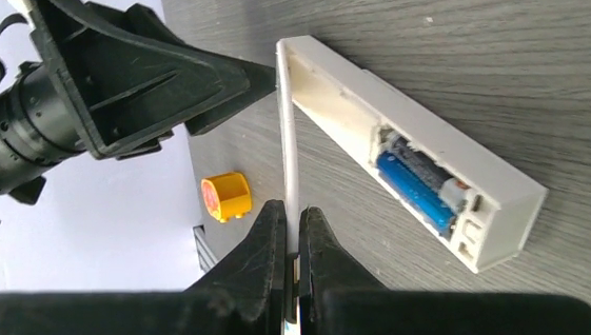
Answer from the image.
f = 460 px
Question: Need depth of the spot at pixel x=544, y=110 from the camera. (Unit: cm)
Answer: 13.4 centimetres

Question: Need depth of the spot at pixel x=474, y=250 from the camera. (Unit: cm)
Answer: 14.4 centimetres

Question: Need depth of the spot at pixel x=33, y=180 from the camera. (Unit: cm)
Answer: 32.5 centimetres

